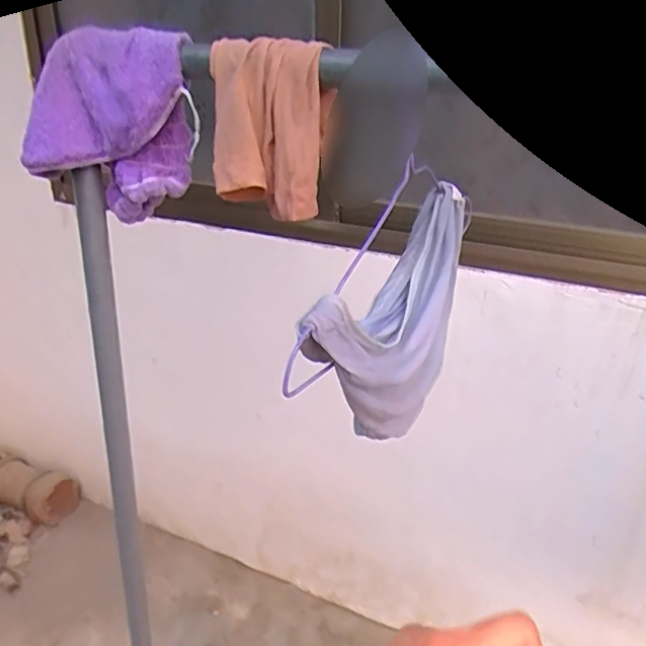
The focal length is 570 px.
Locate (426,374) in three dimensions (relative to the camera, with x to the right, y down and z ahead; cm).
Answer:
(10.2, 5.0, 56.5)

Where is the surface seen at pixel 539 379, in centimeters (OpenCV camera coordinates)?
(41.0, 10.7, 108.7)

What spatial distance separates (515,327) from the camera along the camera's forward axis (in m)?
1.071

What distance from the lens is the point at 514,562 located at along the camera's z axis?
1.259 meters

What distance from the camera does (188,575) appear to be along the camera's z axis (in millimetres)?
1623

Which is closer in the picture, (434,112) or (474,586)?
(434,112)

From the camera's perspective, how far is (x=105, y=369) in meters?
0.771

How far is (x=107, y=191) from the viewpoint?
26.34 inches

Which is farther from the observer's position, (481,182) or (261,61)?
(481,182)

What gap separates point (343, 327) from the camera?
42.3 centimetres

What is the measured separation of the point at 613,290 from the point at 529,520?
0.531 metres

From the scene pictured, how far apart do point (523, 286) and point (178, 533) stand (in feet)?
4.448

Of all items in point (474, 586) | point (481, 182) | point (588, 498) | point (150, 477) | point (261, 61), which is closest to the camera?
point (261, 61)

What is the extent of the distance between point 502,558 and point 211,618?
2.662 feet

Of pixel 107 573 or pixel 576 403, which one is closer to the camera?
pixel 576 403

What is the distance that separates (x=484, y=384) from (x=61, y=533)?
132.7 cm

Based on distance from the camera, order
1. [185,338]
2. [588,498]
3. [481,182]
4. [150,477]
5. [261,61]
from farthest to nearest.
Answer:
[150,477]
[185,338]
[588,498]
[481,182]
[261,61]

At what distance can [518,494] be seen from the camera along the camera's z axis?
1.203 meters

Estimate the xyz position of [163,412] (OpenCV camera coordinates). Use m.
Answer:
(-0.452, 0.254, 1.625)

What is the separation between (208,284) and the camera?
1.430m

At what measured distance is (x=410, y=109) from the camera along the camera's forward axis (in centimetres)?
109.1

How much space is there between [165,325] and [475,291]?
0.799m

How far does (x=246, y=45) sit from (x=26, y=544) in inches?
65.01
